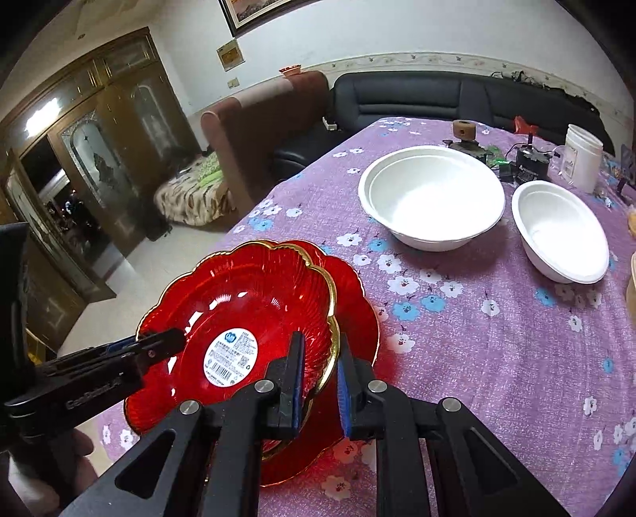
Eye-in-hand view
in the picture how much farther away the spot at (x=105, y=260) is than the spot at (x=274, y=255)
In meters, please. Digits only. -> 2.194
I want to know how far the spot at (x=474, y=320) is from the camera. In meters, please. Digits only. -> 0.165
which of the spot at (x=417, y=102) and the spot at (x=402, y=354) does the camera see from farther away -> spot at (x=417, y=102)
